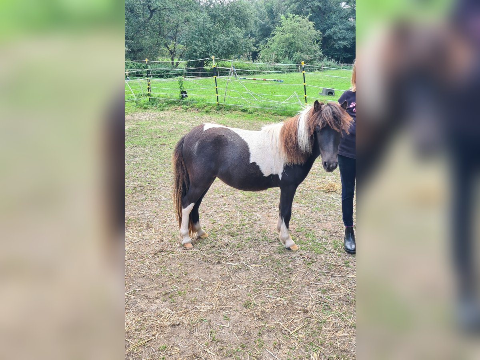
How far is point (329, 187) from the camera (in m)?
4.668
